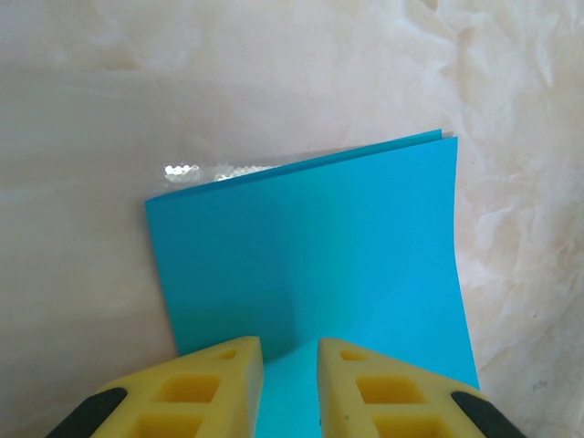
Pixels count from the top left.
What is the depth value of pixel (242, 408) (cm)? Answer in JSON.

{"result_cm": 6.7}

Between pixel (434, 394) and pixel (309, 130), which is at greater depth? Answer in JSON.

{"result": "pixel (309, 130)"}

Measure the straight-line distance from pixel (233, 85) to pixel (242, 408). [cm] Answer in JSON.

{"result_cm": 6.7}

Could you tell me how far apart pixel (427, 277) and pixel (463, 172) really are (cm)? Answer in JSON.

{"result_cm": 3.8}

